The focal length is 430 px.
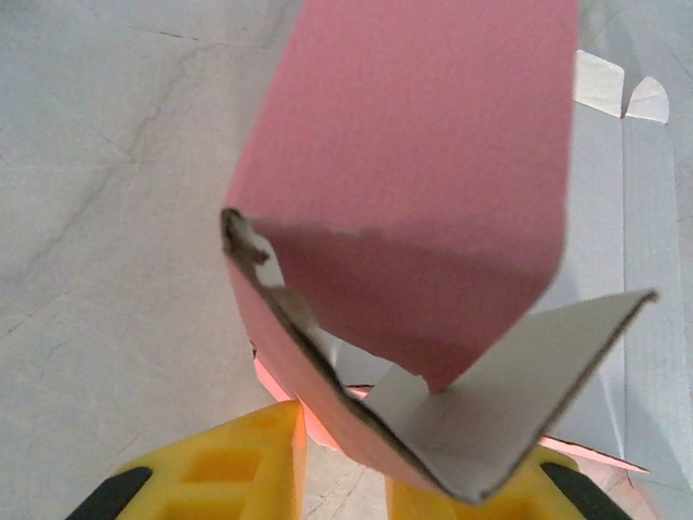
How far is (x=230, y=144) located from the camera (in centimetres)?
18.6

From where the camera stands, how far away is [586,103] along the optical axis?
249mm

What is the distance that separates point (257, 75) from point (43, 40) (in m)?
0.09

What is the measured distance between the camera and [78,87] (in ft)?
0.58

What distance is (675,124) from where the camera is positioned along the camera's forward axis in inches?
10.34

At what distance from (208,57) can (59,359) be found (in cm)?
14.4

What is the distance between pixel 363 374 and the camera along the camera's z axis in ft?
0.55

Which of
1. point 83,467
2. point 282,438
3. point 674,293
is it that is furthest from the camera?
point 674,293

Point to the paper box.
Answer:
[423,152]

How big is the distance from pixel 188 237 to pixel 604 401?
0.19m

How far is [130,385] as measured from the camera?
147 mm

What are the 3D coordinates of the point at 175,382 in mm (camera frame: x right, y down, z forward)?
(-59, 43, 151)

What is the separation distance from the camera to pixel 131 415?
144mm

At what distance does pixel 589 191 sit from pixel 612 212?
17 mm

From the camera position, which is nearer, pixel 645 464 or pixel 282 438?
pixel 282 438

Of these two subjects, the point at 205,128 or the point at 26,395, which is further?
the point at 205,128

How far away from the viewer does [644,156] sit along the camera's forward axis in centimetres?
24.6

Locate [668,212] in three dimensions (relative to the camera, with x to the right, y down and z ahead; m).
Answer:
(0.184, -0.027, 0.236)
